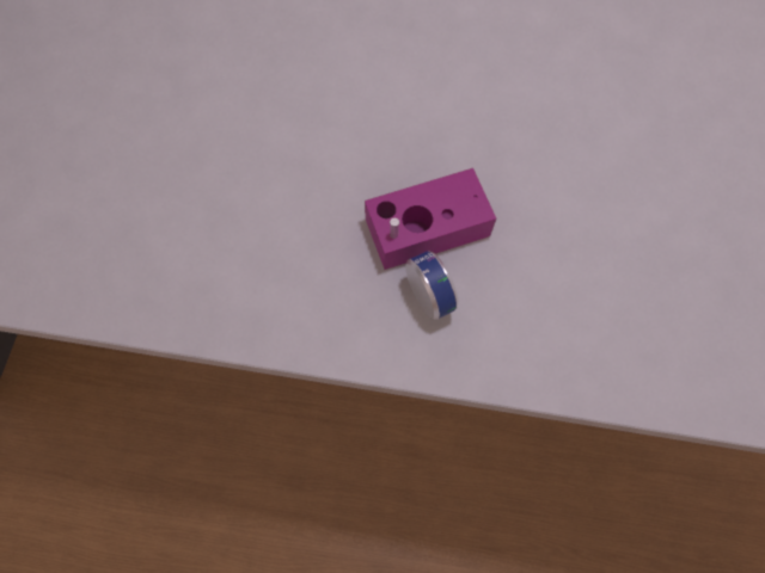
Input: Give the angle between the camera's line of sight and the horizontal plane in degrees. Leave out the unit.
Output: 68
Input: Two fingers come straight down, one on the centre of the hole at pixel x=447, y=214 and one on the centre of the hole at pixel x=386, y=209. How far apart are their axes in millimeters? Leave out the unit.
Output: 81
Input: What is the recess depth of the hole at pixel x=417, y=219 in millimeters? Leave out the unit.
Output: 47
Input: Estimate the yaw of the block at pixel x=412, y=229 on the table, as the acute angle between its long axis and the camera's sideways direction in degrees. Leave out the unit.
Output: 19
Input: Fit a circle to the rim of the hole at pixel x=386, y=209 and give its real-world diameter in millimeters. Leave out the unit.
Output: 27
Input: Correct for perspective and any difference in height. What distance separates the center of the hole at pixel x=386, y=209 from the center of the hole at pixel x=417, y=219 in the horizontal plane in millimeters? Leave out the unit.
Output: 43
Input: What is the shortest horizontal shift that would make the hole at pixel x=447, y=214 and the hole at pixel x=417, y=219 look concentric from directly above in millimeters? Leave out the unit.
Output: 41
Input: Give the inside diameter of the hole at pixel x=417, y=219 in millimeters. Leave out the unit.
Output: 41
